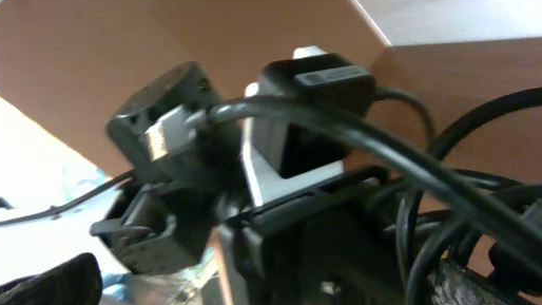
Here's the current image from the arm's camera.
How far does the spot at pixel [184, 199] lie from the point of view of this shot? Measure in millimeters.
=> About 246 mm from the camera.
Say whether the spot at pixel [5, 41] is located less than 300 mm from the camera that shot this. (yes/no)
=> no
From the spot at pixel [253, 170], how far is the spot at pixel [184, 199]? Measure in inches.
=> Somewhere around 4.0 in.
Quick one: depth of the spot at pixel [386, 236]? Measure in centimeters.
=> Approximately 14.1 cm.
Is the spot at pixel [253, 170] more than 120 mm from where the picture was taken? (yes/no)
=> yes
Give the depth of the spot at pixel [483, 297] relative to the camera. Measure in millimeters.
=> 74 mm, roughly.
